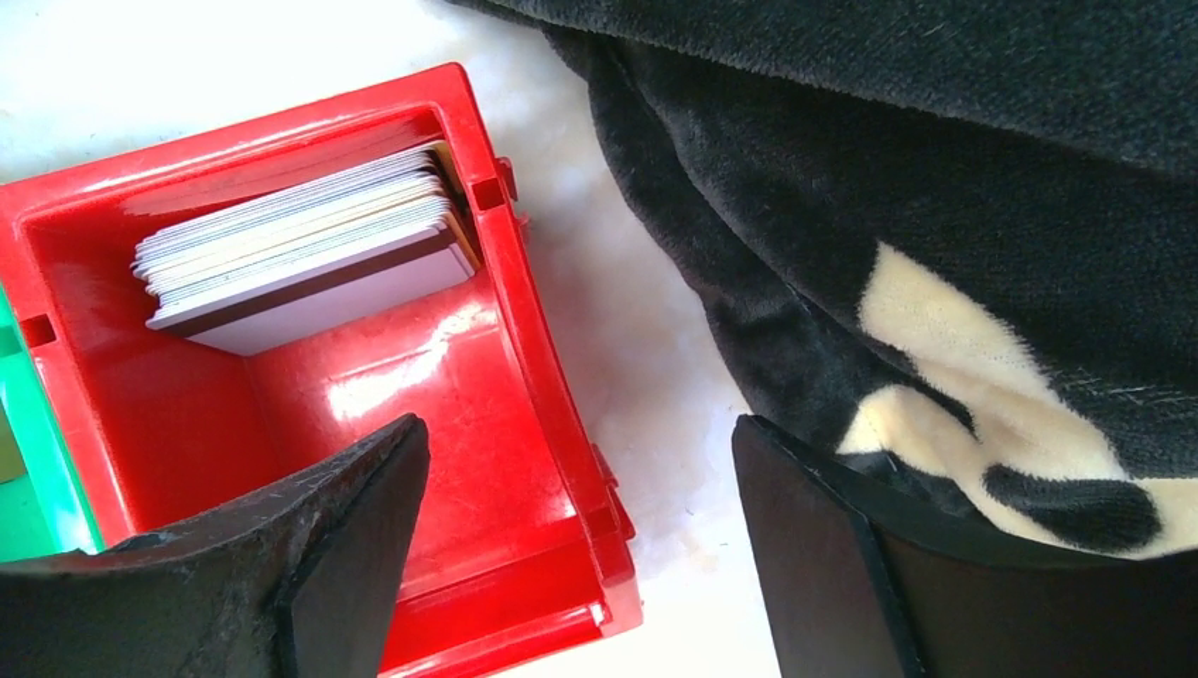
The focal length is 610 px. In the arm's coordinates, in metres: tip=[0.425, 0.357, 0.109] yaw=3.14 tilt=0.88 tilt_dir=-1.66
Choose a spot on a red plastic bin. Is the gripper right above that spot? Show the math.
Red plastic bin: at (192, 423)
Spot straight below the gripper: (580, 423)
Error right in the picture ≈ -0.112 m
Error up in the picture ≈ -0.004 m
Picture right, in the arm's axes = (cos(yaw), sin(yaw)) = (cos(3.14), sin(3.14)) = (-1.000, 0.002)
Picture up, in the arm's axes = (-sin(yaw), cos(yaw)) = (-0.002, -1.000)
Move = error right · picture right + error up · picture up = -0.112 · (-1.000, 0.002) + (-0.004) · (-0.002, -1.000) = (0.112, 0.004) m
New position = tip + move = (0.425, 0.357) + (0.112, 0.004) = (0.537, 0.361) m
Distance to move = √(0.112² + 0.004²) = 0.112 m
Lined up (within 0.02 m)? 0.112 ≥ 0.02, so no
